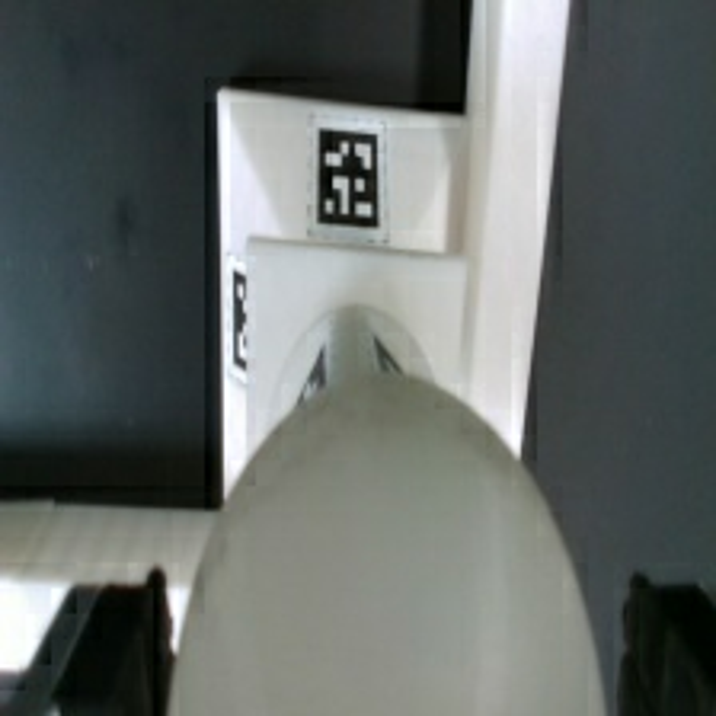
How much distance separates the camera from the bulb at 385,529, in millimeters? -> I'd say 60 mm.
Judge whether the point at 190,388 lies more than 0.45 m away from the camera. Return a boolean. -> False
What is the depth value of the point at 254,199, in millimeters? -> The depth is 169 mm.
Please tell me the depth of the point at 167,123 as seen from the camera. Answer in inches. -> Approximately 6.9 in.
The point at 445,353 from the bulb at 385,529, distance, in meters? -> approx 0.077 m
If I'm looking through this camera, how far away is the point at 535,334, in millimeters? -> Somewhere near 204 mm.
